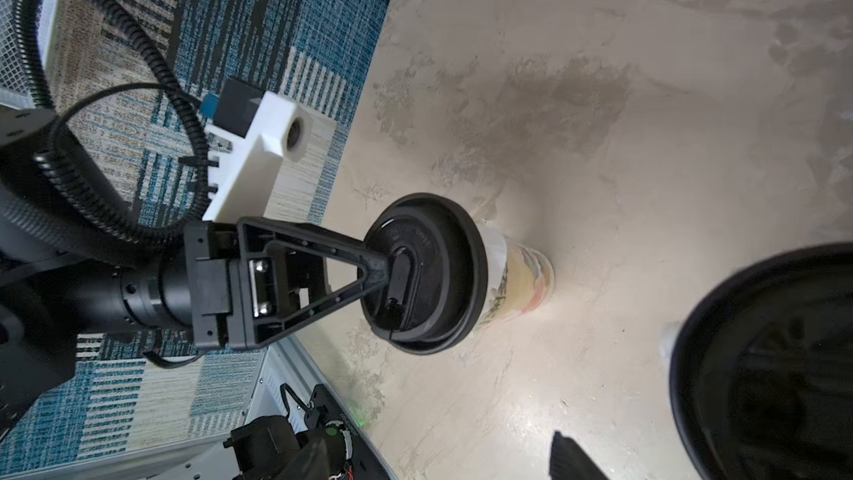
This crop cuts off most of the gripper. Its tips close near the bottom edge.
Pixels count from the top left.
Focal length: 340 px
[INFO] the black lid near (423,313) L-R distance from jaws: left: 1.0 centimetres
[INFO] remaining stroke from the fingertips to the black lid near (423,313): 9.6 centimetres
